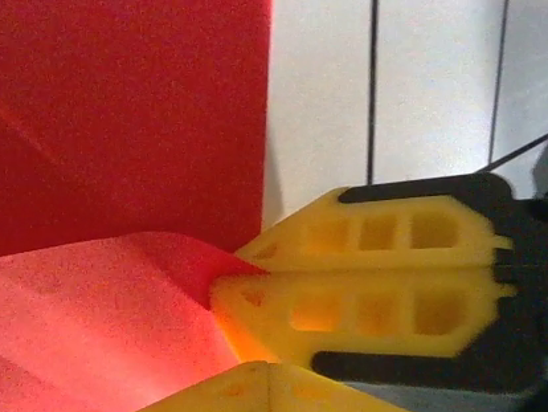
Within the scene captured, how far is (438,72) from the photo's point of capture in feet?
0.631

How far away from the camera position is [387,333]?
10.2cm

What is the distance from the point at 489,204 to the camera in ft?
0.375

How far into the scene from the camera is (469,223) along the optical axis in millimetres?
112

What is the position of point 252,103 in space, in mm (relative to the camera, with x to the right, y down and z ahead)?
(-5, -25, 127)

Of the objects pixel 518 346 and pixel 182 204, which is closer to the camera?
pixel 518 346

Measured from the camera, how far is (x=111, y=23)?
0.096 m

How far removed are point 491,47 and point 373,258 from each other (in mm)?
151

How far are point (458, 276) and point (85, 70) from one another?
0.266ft

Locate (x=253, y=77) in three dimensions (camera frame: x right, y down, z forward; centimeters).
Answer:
(-0.5, -3.1, 12.5)

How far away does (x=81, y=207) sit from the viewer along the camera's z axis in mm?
99

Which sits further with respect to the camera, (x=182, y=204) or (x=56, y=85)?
(x=182, y=204)

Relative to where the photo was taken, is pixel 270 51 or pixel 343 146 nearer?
pixel 270 51

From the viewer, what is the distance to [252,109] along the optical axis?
127mm

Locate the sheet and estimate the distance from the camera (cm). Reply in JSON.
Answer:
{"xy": [45, 51], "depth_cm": 8.8}

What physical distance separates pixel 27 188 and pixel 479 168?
203mm

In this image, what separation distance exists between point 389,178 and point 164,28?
10.4 cm

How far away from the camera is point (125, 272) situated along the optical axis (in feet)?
0.357
